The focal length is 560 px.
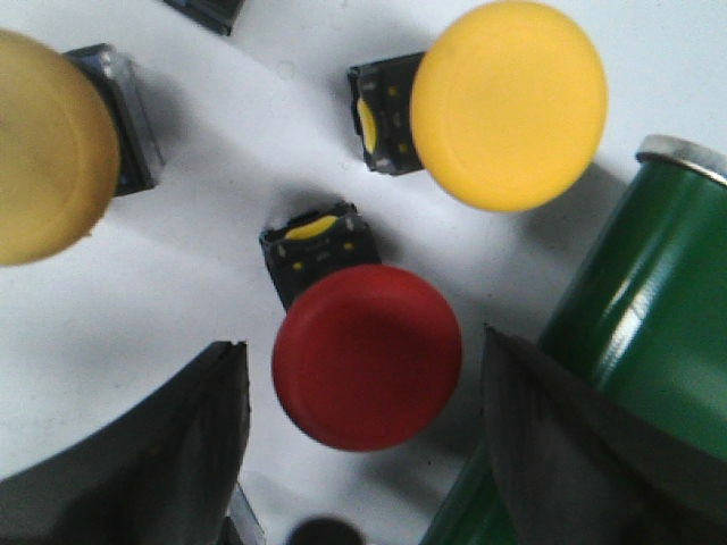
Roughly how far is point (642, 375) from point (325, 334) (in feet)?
0.25

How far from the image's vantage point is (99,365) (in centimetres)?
17.4

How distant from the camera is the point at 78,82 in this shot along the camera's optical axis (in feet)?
0.30

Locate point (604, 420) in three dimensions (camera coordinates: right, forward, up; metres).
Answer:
(0.036, 0.083, -0.026)

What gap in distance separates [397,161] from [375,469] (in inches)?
4.78

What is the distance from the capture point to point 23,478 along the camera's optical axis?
68 millimetres

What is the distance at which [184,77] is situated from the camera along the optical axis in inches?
6.30

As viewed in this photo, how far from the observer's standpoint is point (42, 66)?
3.46 inches

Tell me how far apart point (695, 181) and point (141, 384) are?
0.17 metres

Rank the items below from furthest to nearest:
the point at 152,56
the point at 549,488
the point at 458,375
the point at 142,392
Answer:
the point at 142,392
the point at 152,56
the point at 458,375
the point at 549,488

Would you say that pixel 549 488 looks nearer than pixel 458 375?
Yes

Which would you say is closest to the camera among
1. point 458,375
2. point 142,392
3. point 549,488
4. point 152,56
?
point 549,488

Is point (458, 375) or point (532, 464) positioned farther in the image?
point (458, 375)

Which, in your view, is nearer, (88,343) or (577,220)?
(88,343)

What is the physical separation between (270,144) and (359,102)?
42 mm

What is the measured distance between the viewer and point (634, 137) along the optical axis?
194 millimetres

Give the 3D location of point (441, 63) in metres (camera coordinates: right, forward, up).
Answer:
(0.014, 0.100, 0.033)

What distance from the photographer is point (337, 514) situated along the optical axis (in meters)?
0.21

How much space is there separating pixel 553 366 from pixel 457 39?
6.3 centimetres

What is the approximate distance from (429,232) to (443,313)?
78mm

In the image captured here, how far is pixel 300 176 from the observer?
174mm

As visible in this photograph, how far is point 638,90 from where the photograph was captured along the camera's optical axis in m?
0.19

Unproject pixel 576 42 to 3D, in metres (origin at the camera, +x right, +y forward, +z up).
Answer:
(0.039, 0.103, 0.038)
